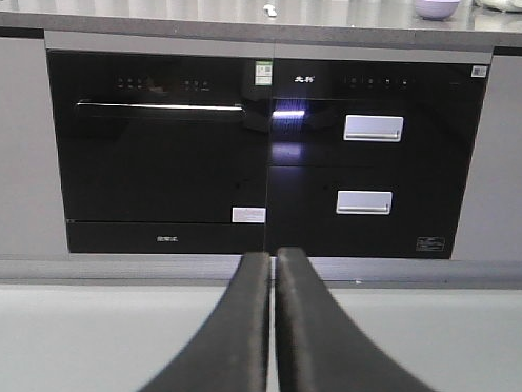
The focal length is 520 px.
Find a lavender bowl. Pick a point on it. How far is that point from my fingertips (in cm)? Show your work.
Where the fingertips would meet: at (269, 283), depth ≈ 12.0 cm
Lavender bowl: at (432, 7), depth ≈ 146.5 cm
Ahead = object depth - fingertip depth = 146.5 - 12.0 = 134.5 cm
Right of the fingertips ≈ 45.7 cm
Down from the fingertips ≈ -43.7 cm
Straight-line distance = sqrt(ahead^2 + right^2 + down^2) = sqrt(134.5^2 + 45.7^2 + (-43.7)^2) = 148.6 cm
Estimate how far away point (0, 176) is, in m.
1.440
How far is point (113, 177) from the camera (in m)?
1.462
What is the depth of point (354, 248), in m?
1.607
